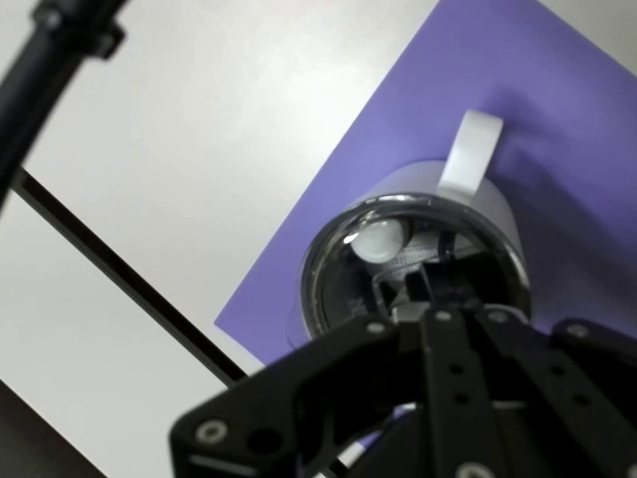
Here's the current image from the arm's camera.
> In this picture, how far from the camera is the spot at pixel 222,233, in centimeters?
That's 31.1 centimeters.
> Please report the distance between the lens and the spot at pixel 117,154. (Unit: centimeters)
It's about 32.0 centimeters away.
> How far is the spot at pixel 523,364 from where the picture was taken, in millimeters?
It's about 97 millimeters away.
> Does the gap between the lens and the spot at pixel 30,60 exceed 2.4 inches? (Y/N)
Y.
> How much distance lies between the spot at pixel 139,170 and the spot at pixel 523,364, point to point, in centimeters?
About 27.8 centimeters.
